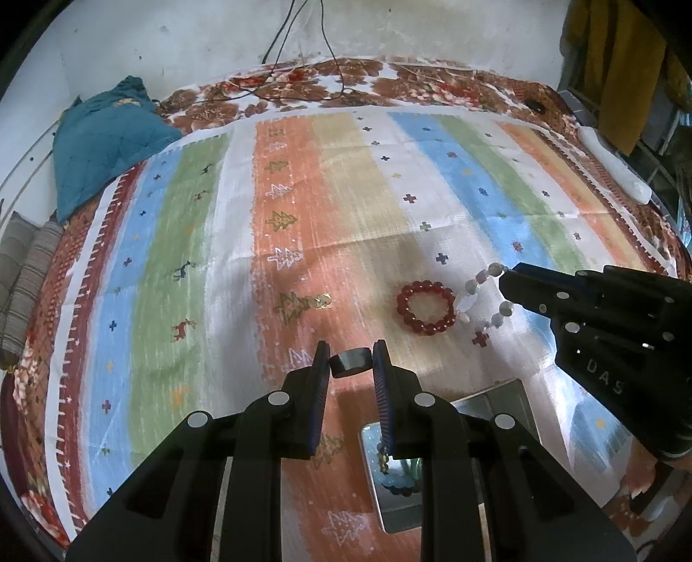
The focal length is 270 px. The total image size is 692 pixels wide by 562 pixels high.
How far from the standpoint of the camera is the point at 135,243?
0.328m

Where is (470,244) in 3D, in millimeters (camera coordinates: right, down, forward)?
(162, -56, 332)

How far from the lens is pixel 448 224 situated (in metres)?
0.350

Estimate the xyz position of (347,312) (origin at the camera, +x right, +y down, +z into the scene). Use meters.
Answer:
(-0.003, 0.028, 0.280)

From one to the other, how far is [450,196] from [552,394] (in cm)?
31.8

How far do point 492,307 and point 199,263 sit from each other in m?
0.370

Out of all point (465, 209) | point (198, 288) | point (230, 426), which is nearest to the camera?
point (230, 426)

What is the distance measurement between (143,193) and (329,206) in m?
0.395

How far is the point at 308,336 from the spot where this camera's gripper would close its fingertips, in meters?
0.138

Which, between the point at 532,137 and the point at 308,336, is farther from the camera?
the point at 532,137

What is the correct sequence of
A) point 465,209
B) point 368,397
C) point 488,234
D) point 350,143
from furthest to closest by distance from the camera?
1. point 350,143
2. point 465,209
3. point 488,234
4. point 368,397

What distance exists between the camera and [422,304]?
28.7 centimetres

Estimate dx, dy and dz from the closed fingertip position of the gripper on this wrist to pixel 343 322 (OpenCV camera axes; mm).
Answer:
(-8, 3, 142)

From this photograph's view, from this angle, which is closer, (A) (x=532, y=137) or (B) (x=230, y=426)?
(B) (x=230, y=426)

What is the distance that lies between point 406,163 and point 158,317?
0.452 m

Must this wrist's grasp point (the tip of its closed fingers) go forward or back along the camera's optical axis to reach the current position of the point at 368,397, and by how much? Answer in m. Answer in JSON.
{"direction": "forward", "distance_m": 0.103}

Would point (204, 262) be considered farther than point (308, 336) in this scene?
Yes

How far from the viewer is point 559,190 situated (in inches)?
17.18

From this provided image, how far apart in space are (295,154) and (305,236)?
7.96 inches

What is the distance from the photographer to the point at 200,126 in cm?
51.1

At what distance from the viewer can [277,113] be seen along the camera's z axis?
20.83 inches

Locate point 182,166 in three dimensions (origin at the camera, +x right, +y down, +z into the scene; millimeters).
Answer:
(-350, -248, 430)

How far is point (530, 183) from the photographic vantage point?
43.3 cm

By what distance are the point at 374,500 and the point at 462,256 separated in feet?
0.955

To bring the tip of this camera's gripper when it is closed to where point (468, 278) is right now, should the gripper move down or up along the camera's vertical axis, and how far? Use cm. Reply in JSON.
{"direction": "up", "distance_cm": 4.3}

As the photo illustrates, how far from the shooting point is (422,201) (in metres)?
0.373

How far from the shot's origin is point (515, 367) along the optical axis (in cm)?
23.9
